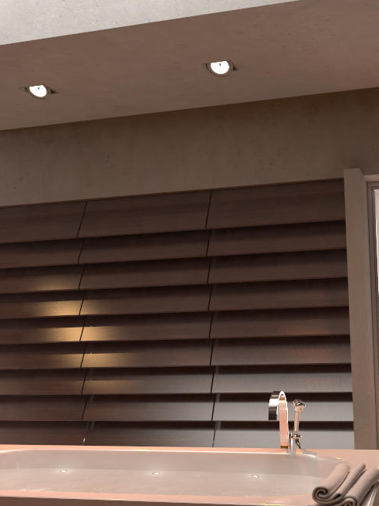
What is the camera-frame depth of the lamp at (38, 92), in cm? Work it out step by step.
Edges: (24, 91), (56, 91)
Real size across the line of sight ≈ 19.1 cm
Size in pixels = 56 - 24 = 32 px
Focal length ≈ 680 px
Depth = focal length * real size / size in pixels = 680 * 19.1 / 32 = 405.9 cm
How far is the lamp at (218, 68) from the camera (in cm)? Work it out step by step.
Edges: (207, 70), (236, 66)
Real size across the line of sight ≈ 16.3 cm
Size in pixels = sqrt((236 - 207)^2 + (70 - 66)^2) = 29 px
Depth = focal length * real size / size in pixels = 680 * 16.3 / 29 = 382.2 cm
